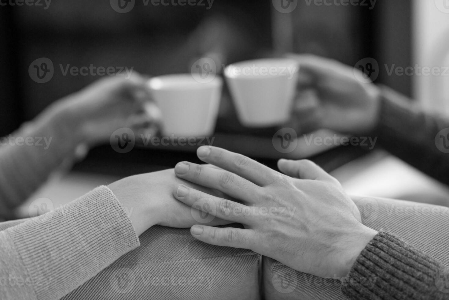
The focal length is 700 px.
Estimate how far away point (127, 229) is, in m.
0.563
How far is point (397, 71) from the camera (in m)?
1.144
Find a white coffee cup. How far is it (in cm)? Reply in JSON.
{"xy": [263, 90], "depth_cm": 79.6}
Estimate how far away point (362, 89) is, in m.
0.921
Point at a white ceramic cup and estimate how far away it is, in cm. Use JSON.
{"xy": [186, 104], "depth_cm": 78.9}
